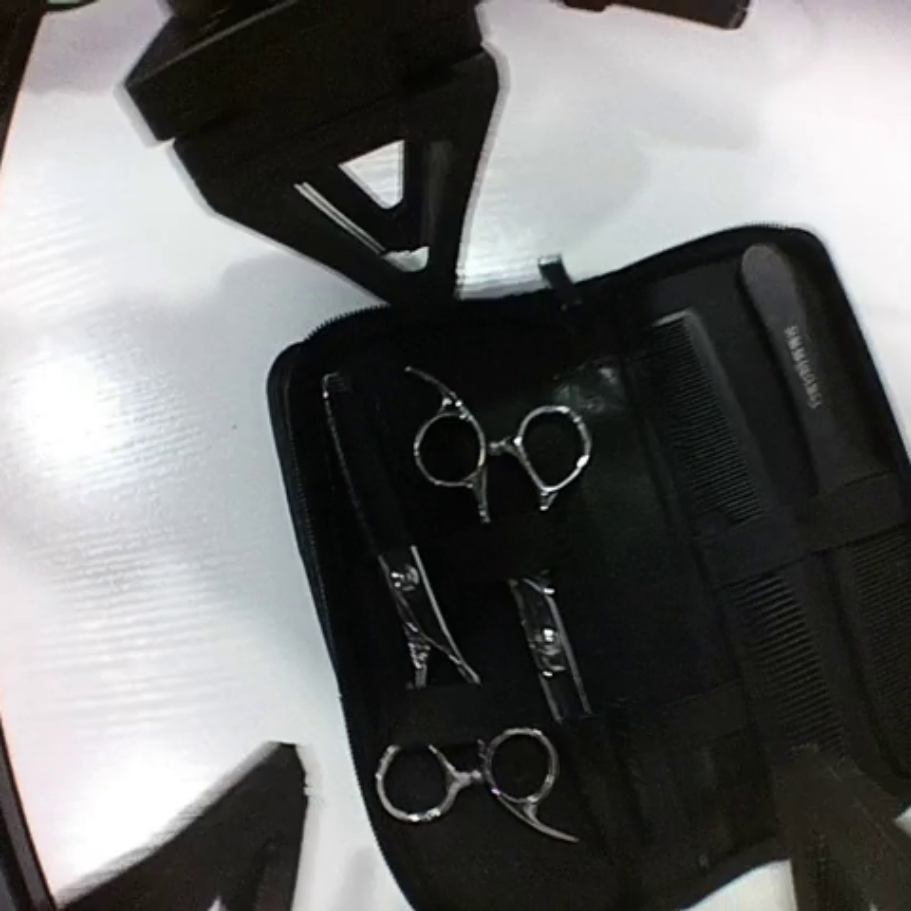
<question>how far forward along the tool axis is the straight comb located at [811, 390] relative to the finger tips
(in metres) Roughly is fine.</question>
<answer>About 0.14 m.</answer>
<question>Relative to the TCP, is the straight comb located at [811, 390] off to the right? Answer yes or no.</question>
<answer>Yes.</answer>
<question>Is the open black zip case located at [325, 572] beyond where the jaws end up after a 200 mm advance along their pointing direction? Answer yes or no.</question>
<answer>No.</answer>
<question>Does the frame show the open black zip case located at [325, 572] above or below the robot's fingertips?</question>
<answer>Above.</answer>
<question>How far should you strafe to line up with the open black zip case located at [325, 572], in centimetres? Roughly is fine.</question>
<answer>7 cm left.</answer>
